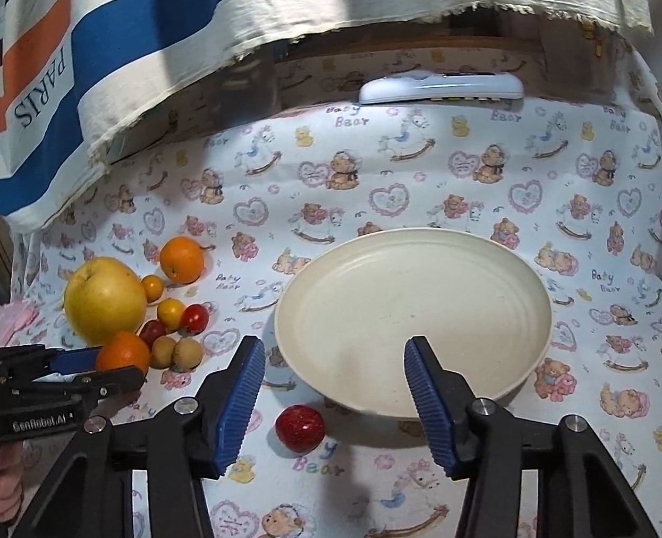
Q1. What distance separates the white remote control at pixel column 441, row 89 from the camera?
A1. 0.221 m

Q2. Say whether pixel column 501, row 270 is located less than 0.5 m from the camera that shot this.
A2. Yes

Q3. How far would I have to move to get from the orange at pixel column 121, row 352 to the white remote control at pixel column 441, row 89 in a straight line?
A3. 0.316 m

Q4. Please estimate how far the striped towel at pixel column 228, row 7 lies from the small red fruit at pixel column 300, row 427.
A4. 0.270 m

